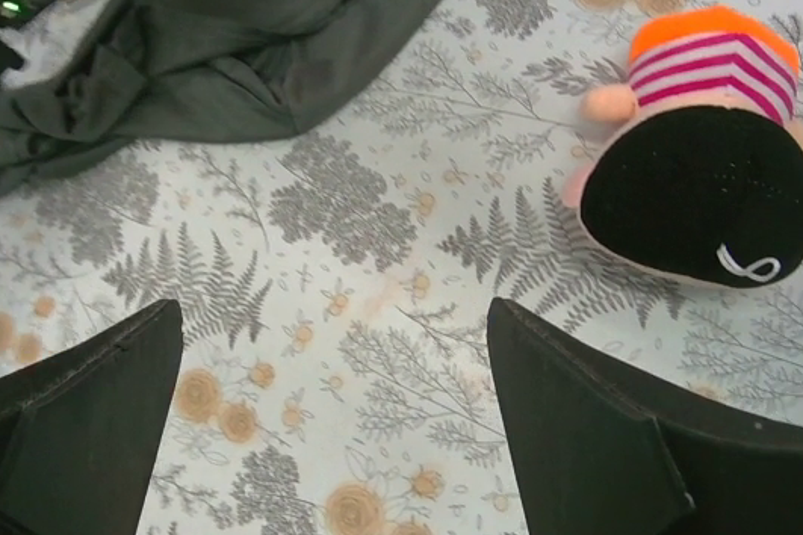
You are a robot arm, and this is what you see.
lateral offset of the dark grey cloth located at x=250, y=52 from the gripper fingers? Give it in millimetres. 75 mm to the left
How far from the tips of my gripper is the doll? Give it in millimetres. about 230 mm
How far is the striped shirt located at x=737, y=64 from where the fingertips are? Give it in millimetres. about 297 mm
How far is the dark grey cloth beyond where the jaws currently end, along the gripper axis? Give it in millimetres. about 355 mm
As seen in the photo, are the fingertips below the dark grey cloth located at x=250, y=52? yes
